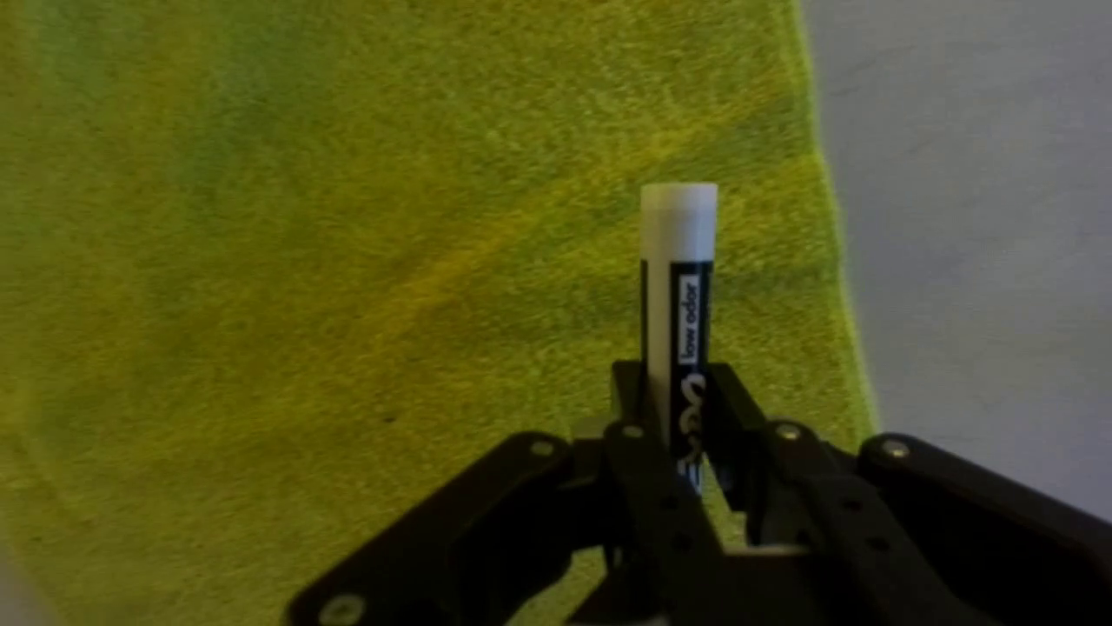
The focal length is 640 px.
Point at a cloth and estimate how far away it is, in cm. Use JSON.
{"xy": [322, 181], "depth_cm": 20.3}
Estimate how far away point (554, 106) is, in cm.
19.1
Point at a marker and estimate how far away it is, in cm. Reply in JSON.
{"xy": [678, 203], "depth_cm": 14.7}
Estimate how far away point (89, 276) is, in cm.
21.8
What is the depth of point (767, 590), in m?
0.087
